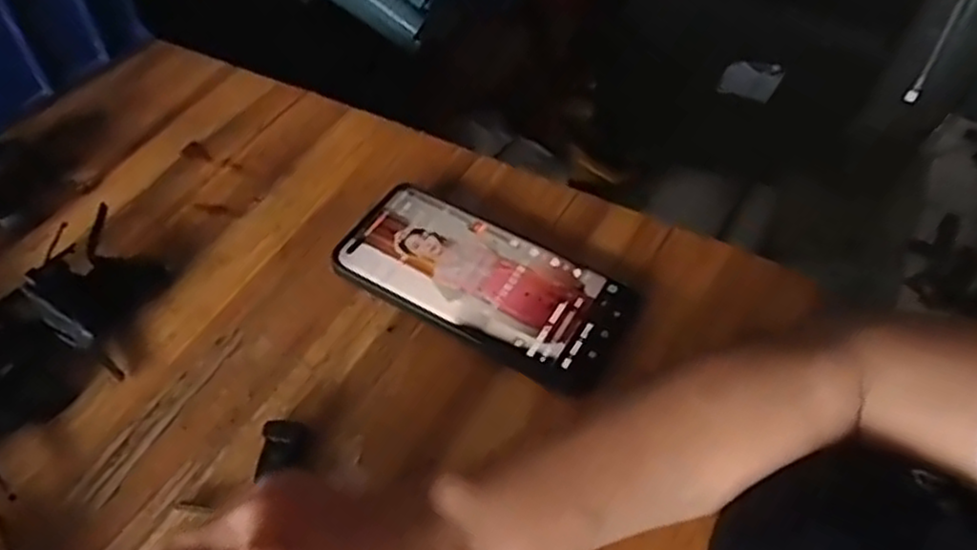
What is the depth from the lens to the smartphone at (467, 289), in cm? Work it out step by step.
Edge pixels: (358, 222), (617, 351)
Real span across the view ≈ 16.6 cm
Span in pixels = √((617 − 358)² + (351 − 222)²) = 289 px
Focal length ≈ 740 px
Depth = focal length × real span / span in pixels = 740 × 16.6 / 289 = 42.5 cm
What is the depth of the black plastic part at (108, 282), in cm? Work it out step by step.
Edge pixels: (20, 286), (130, 365)
Real span across the view ≈ 7.4 cm
Span in pixels = √((130 − 20)² + (365 − 286)²) = 135 px
Depth = focal length × real span / span in pixels = 740 × 7.4 / 135 = 40.6 cm
